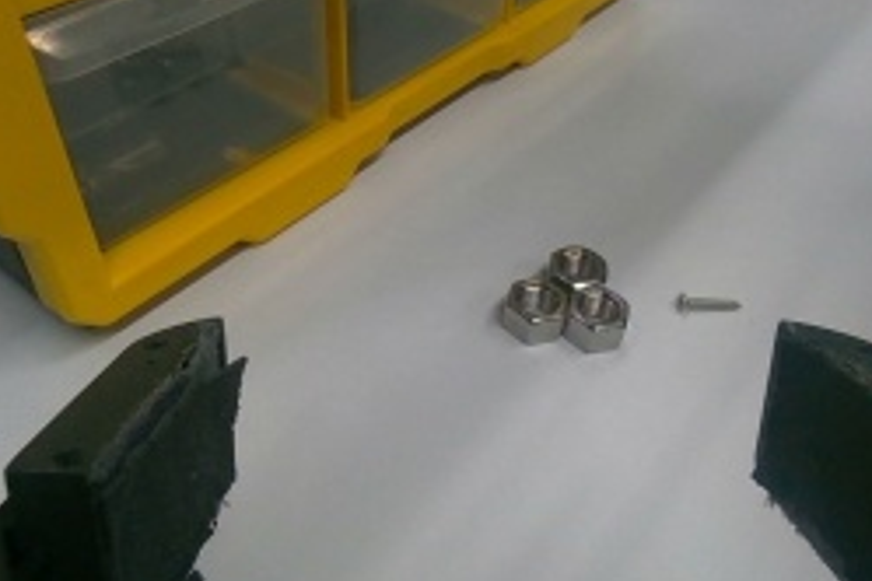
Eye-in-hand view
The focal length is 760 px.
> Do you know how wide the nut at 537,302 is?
I'd put it at 2.2 centimetres.
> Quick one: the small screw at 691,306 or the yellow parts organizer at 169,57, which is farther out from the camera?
Looks like the small screw.
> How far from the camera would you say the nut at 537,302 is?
26.3 centimetres.
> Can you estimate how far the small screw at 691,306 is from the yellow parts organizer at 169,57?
approx 19.9 centimetres
